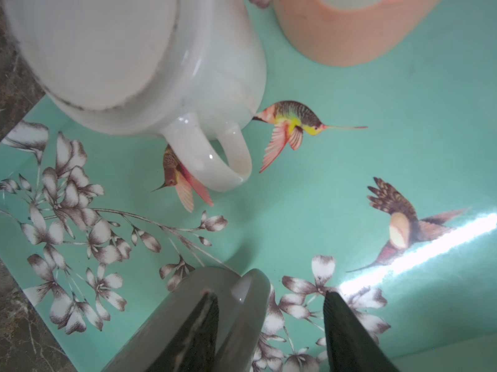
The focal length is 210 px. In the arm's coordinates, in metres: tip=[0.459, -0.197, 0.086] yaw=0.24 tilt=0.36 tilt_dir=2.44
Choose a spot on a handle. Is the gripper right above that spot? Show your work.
Handle: at (221, 177)
Spot straight below the gripper: (288, 242)
Error right in the picture ≈ -0.024 m
Error up in the picture ≈ 0.054 m
Picture right, in the arm's axes = (cos(yaw), sin(yaw)) = (cos(0.24), sin(0.24)) = (0.971, 0.238)
Picture up, in the arm's axes = (-sin(yaw), cos(yaw)) = (-0.238, 0.971)
Move = error right × picture right + error up × picture up = -0.024 × (0.971, 0.238) + 0.054 × (-0.238, 0.971) = (-0.036, 0.047) m
Goal = tip + move = (0.459, -0.197) + (-0.036, 0.047) = (0.423, -0.150) m
Distance to move = √((-0.036)² + 0.047²) = 0.059 m
Lined up (within 0.02 m)? 0.059 ≥ 0.02, so no
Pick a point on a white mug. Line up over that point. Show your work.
White mug: at (148, 66)
Spot straight below the gripper: (288, 242)
Error right in the picture ≈ -0.037 m
Error up in the picture ≈ 0.090 m
Picture right, in the arm's axes = (cos(yaw), sin(yaw)) = (cos(0.24), sin(0.24)) = (0.971, 0.238)
Picture up, in the arm's axes = (-sin(yaw), cos(yaw)) = (-0.238, 0.971)
Move = error right × picture right + error up × picture up = -0.037 × (0.971, 0.238) + 0.090 × (-0.238, 0.971) = (-0.057, 0.079) m
Goal = tip + move = (0.459, -0.197) + (-0.057, 0.079) = (0.402, -0.118) m
Distance to move = √((-0.057)² + 0.079²) = 0.097 m
Lined up before moving (within 0.02 m)? 0.097 ≥ 0.02, so no
